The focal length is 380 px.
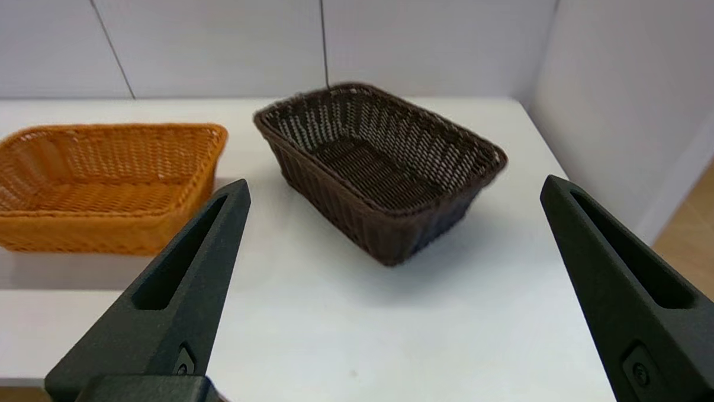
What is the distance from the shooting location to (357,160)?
0.563 meters

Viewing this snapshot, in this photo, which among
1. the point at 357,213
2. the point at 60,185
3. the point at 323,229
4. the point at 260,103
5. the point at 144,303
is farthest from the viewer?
the point at 260,103

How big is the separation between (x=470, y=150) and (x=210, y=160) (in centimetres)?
30.6

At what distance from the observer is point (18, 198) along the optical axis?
0.496 m

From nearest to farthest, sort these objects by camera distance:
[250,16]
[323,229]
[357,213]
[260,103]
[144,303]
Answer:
[144,303], [357,213], [323,229], [250,16], [260,103]

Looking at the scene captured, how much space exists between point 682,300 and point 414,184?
0.439 metres

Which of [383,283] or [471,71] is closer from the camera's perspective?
[383,283]

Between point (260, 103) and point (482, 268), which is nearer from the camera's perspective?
point (482, 268)

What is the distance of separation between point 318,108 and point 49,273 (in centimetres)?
38.5

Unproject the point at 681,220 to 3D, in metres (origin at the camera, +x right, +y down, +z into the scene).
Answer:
(1.145, 0.068, 1.328)

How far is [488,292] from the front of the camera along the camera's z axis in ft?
1.280

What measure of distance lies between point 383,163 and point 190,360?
489 mm

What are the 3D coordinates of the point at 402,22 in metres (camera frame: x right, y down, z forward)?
(0.077, -0.301, 0.646)

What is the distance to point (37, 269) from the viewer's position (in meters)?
0.433

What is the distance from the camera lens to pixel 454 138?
1.537 feet

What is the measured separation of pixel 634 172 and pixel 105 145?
0.671 metres

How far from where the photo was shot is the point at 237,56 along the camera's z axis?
699 mm

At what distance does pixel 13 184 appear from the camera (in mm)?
492

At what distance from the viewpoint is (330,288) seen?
401mm

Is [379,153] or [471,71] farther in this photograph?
[471,71]

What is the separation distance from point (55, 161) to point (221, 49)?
12.70 inches

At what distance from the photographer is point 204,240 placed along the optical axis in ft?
0.311

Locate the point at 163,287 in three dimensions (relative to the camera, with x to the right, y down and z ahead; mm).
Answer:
(-44, 20, 87)
